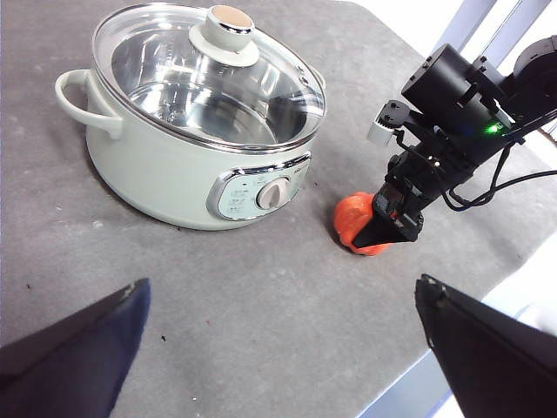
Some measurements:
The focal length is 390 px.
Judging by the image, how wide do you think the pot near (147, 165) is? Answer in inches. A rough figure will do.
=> 10 in
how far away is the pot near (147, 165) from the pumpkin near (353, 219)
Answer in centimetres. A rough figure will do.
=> 25 cm
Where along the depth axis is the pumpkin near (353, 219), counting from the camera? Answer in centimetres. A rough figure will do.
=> 48 cm
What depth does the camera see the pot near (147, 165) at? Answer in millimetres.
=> 364 mm
